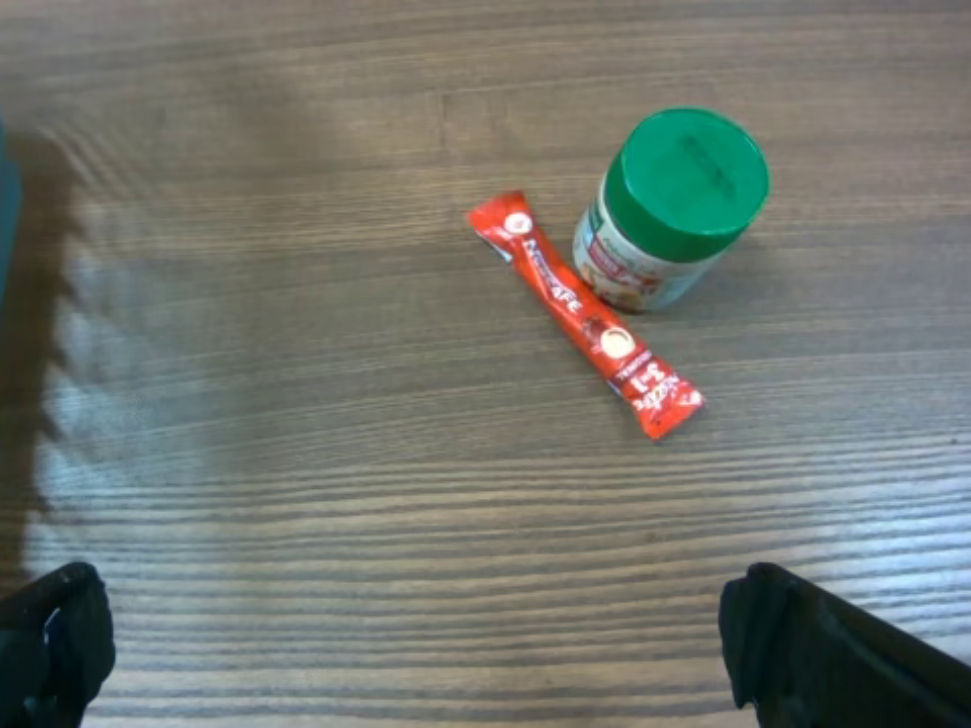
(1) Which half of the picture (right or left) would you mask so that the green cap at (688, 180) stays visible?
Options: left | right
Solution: left
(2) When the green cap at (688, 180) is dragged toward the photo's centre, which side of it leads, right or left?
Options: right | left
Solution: left
